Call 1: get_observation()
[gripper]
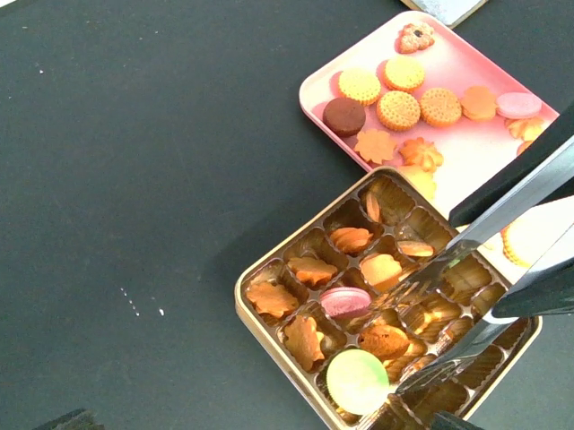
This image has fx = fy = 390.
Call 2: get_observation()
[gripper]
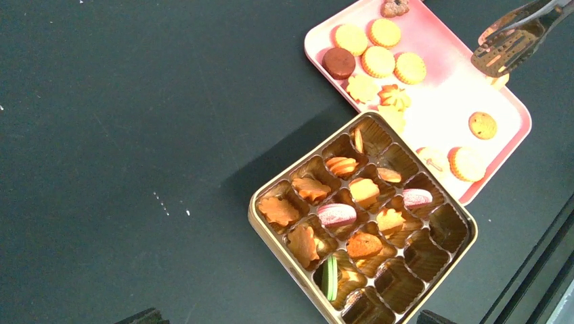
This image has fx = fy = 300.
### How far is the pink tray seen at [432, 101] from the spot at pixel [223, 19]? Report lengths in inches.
12 inches.

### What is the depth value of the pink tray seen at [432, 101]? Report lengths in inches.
16 inches.

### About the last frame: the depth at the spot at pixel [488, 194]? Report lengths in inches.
15 inches.

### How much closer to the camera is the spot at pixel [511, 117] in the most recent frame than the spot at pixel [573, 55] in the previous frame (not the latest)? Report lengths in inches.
3 inches.

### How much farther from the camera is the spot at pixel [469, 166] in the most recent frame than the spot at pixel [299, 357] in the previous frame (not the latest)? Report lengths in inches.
3 inches.

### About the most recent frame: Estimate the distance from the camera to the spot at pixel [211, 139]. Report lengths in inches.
13 inches.

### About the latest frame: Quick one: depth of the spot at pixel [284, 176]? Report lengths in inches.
11 inches.

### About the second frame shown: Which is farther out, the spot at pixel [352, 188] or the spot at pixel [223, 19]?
The spot at pixel [223, 19].

